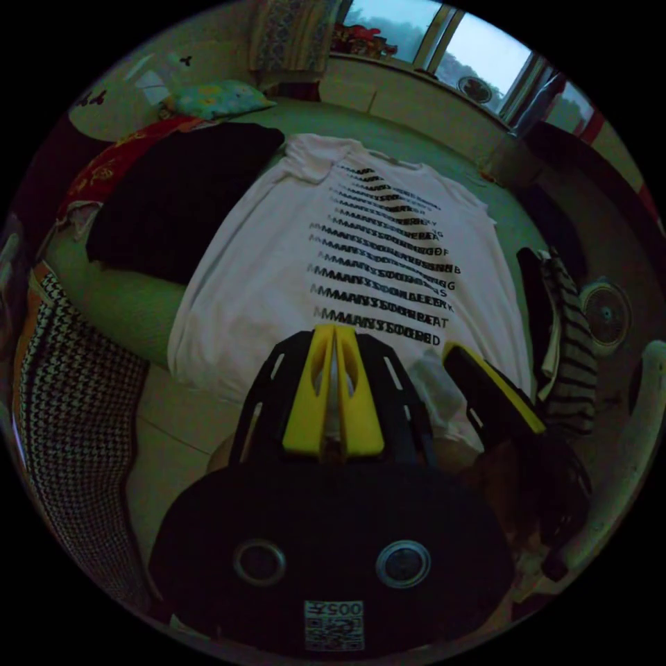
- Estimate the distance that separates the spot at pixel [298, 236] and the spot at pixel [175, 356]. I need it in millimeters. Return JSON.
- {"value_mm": 314}
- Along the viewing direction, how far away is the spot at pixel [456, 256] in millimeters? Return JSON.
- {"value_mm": 407}
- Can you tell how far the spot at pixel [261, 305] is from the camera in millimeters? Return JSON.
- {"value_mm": 288}
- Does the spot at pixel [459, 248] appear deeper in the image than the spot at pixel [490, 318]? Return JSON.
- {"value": true}
